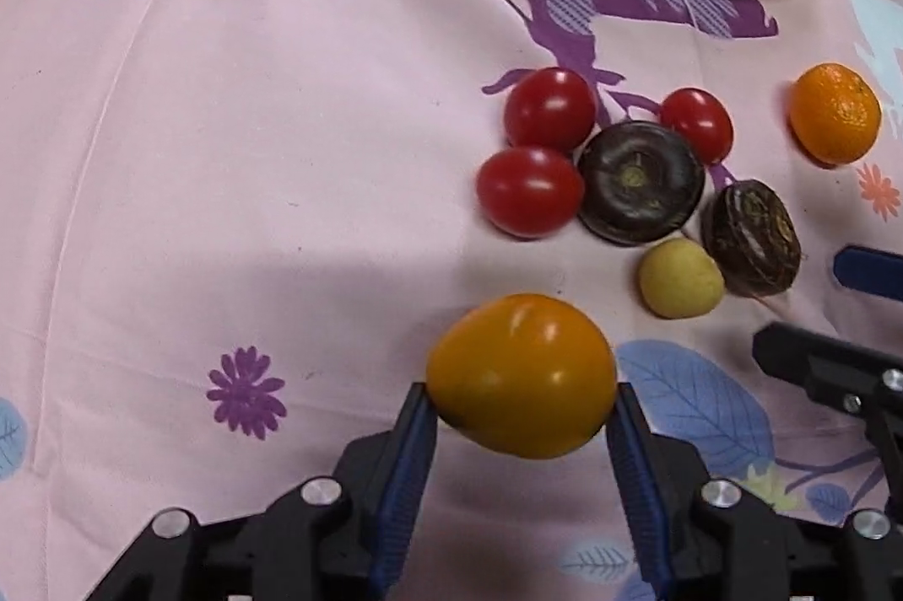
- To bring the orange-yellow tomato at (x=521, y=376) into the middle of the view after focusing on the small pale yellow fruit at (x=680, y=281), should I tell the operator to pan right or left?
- left
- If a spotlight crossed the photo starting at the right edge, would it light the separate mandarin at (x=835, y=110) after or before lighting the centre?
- before
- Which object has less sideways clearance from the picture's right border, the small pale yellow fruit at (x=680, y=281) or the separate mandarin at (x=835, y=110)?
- the separate mandarin
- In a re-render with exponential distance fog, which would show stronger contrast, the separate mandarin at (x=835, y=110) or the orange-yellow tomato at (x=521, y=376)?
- the orange-yellow tomato
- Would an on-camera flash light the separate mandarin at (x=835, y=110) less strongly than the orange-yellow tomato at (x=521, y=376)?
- yes
